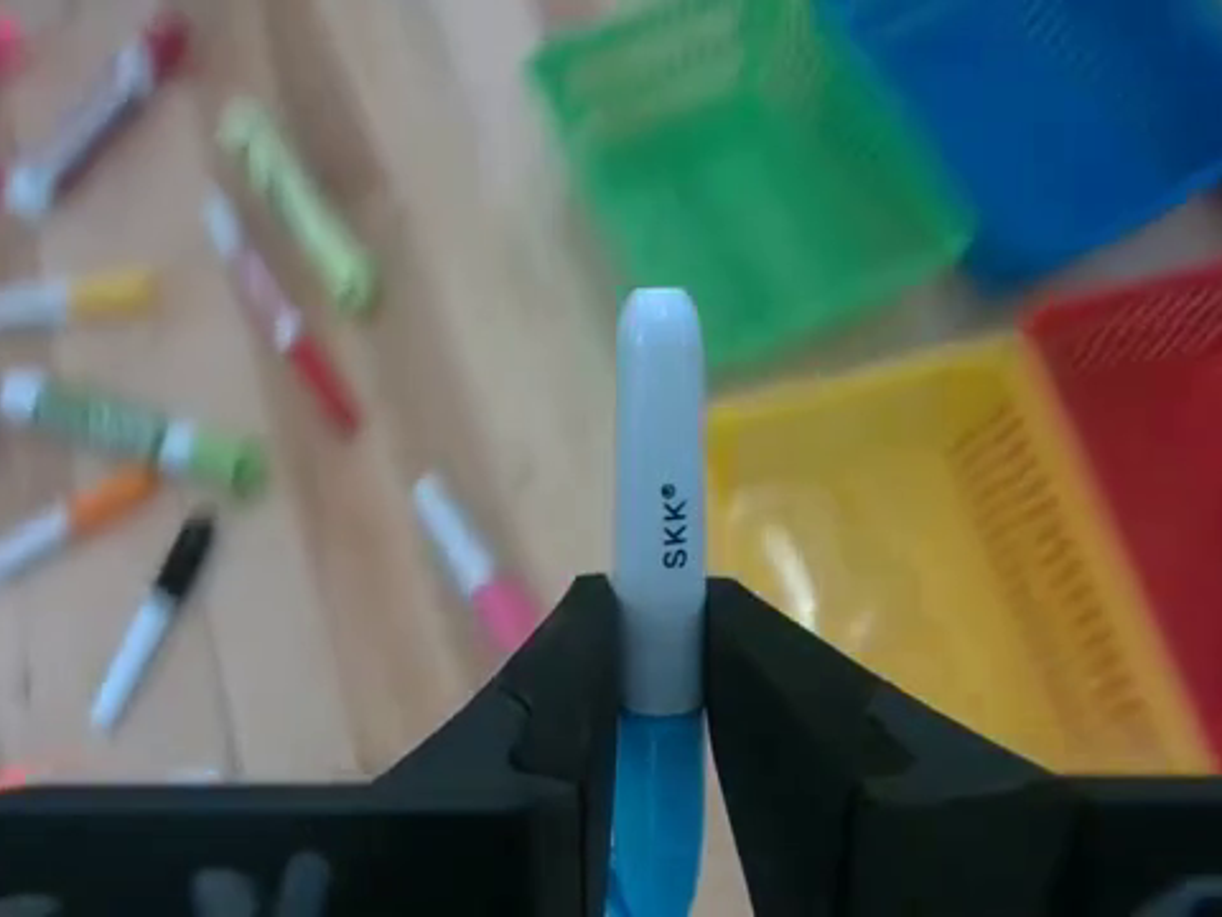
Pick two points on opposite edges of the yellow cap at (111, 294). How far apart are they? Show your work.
True size: about 3.7 cm
Edges: (70, 294), (151, 294)
Size in the image = 151 - 70 = 81 px
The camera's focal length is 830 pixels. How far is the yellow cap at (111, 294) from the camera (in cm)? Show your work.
Distance = focal length * true size / size in the image = 830 * 3.7 / 81 = 37.9 cm
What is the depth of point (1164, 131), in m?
0.329
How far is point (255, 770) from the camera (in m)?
0.303
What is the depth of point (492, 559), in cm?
32.0
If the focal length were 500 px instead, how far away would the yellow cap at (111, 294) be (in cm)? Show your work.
Distance = focal length * true size / size in the image = 500 * 3.7 / 81 = 22.8 cm
